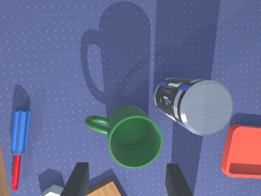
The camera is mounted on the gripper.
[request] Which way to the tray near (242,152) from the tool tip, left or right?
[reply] right
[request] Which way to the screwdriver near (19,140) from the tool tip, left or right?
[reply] left
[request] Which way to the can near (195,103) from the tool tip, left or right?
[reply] right
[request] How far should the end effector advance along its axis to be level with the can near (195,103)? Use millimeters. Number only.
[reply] 70
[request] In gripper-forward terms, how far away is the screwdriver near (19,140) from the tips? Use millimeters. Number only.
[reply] 127
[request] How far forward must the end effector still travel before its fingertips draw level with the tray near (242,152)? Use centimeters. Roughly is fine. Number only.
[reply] 19
